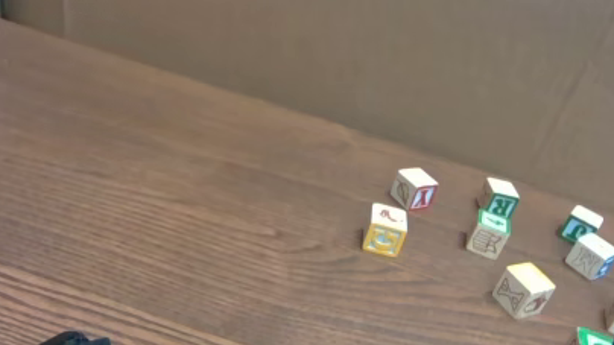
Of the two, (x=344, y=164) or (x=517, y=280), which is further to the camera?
(x=344, y=164)

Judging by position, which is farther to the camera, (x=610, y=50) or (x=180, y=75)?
(x=180, y=75)

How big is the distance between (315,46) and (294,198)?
0.23 m

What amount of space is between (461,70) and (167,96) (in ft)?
1.12

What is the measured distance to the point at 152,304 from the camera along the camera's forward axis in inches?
12.28

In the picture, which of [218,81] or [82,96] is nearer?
[82,96]

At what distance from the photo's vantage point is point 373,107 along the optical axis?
0.62 metres

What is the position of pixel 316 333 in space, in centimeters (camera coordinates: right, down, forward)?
(0.7, 10.5, 32.0)

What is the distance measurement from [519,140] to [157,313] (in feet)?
1.54

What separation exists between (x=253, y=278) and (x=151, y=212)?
10.3cm

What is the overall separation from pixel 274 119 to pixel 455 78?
22.0 cm

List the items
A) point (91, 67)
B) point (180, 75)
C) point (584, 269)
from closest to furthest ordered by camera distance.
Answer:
point (584, 269) < point (91, 67) < point (180, 75)

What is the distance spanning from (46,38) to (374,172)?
0.46 meters

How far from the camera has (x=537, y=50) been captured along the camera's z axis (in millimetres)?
537

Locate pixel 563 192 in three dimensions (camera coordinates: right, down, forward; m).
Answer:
(0.325, 0.025, 0.604)

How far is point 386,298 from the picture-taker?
364 millimetres

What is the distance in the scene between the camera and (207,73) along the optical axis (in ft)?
2.19

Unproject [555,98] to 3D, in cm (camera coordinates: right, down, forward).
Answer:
(28.7, -8.6, 55.4)

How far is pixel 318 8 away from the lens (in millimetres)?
587

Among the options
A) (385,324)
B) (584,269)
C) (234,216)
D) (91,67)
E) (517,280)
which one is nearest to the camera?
(385,324)

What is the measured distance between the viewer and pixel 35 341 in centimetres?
27.3

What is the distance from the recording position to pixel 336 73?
2.020 ft

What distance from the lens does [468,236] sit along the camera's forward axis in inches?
17.44
